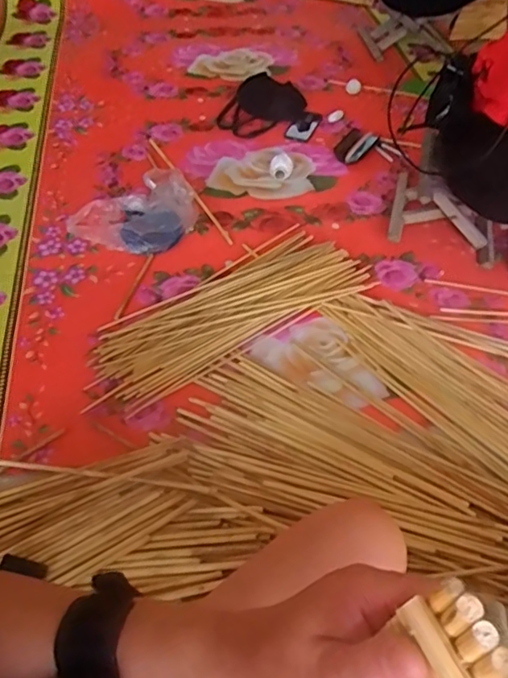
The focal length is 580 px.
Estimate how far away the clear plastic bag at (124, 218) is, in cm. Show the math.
Endpoints: (74, 236), (185, 180)
Physical span ≈ 30.4 cm
Apparent span = √((185 - 74)² + (236 - 180)²) = 124 px
Distance from the camera = focal length × physical span / apparent span = 580 × 30.4 / 124 = 142.2 cm
